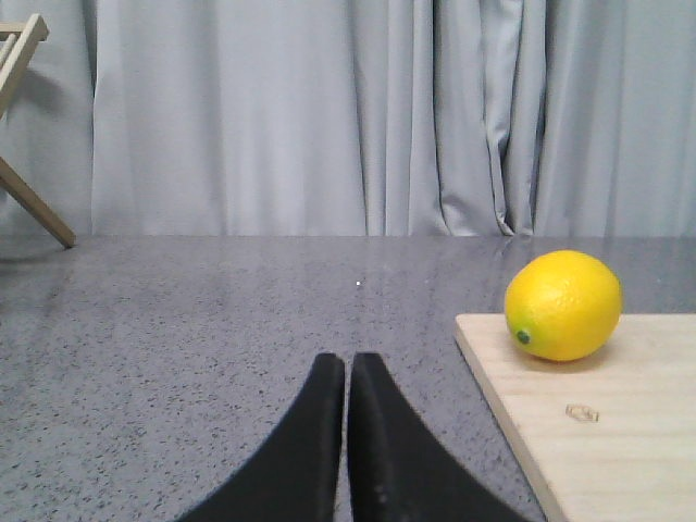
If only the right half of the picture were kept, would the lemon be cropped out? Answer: no
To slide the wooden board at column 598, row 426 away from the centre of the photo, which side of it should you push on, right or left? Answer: left
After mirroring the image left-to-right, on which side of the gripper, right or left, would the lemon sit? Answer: left
